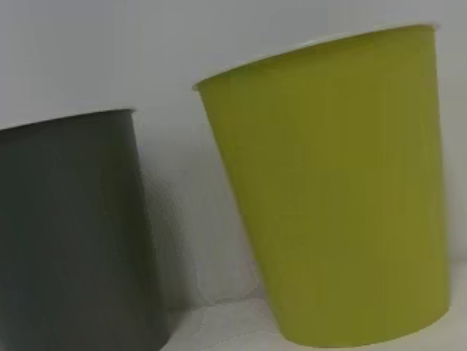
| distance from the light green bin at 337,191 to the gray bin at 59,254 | 0.24 meters |
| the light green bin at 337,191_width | 0.17 meters |
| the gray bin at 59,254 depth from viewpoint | 0.47 meters |
